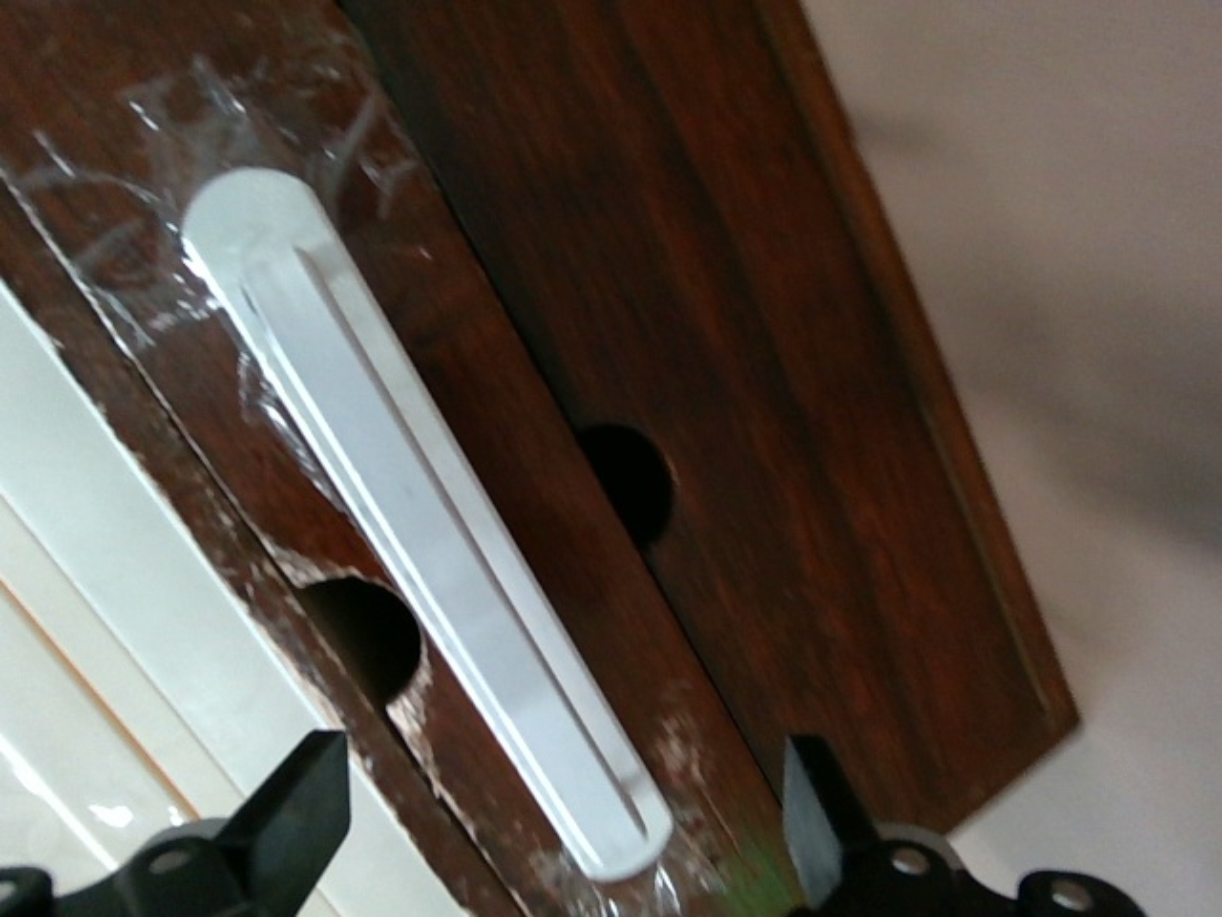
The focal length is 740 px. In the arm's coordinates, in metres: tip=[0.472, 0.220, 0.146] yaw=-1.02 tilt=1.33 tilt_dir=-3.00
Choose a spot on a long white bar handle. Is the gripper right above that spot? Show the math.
Long white bar handle: at (264, 247)
Going straight down, the gripper lands at: (1084, 358)
Offset right in the image ~ -0.116 m
Offset up in the image ~ 0.031 m
Image right, in the arm's axes = (cos(yaw), sin(yaw)) = (cos(-1.02), sin(-1.02)) = (0.523, -0.852)
Image up, in the arm's axes = (-sin(yaw), cos(yaw)) = (0.852, 0.523)
Move = offset right * image right + offset up * image up = -0.116 * (0.523, -0.852) + 0.031 * (0.852, 0.523) = (-0.034, 0.115) m
Goal = tip + move = (0.472, 0.220) + (-0.034, 0.115) = (0.438, 0.335) m
Distance to move = sqrt((-0.034)**2 + 0.115**2) = 0.120 m
Lined up (within 0.02 m)? 0.120 >= 0.02, so no
